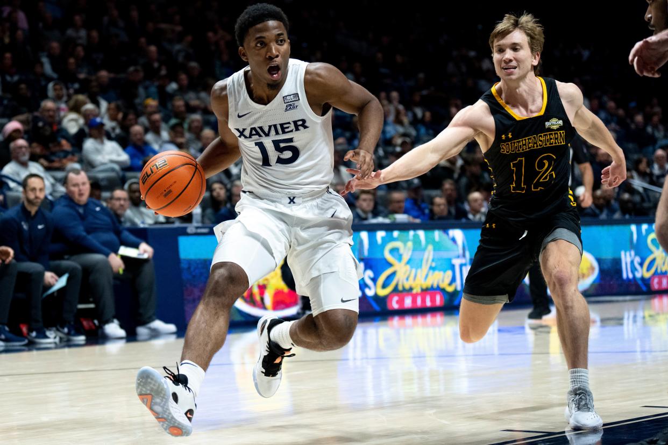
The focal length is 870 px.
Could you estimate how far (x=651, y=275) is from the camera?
15.0 m

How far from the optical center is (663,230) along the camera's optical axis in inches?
155

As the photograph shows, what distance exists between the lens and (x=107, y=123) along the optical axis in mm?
13164

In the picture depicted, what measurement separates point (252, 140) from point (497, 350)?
3894 millimetres

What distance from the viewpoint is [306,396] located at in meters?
5.55

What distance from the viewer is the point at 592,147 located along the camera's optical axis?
17922 millimetres

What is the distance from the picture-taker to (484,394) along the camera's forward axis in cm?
544

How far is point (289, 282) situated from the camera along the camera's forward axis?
11.2 metres

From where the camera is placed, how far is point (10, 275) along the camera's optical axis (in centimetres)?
899

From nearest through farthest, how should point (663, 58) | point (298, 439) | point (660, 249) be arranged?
point (663, 58) → point (298, 439) → point (660, 249)

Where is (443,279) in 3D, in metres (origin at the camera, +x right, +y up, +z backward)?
(1.60, -0.82, -12.70)

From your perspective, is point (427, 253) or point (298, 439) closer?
point (298, 439)

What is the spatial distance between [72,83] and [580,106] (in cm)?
1040

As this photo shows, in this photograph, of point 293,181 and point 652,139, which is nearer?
point 293,181

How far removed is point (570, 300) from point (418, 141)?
1265cm

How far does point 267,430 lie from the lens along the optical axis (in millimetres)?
4465

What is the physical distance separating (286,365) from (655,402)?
3.13 meters

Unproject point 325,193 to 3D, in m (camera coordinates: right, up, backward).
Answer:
(-0.05, 0.17, -4.93)

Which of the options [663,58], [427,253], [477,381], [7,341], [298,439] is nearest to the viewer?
[663,58]

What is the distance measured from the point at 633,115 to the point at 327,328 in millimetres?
18773

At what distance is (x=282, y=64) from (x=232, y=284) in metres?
1.22

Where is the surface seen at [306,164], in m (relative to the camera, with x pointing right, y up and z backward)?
(-0.15, 0.32, -4.83)

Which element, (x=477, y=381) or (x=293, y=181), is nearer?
(x=293, y=181)
